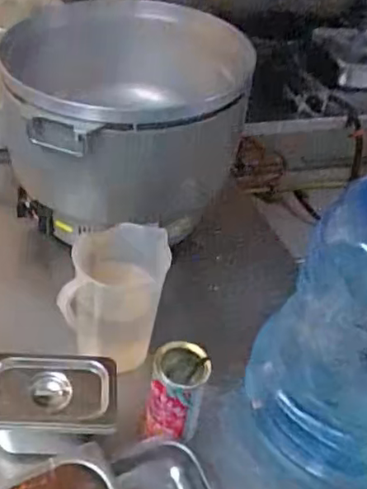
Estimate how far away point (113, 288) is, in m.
0.861
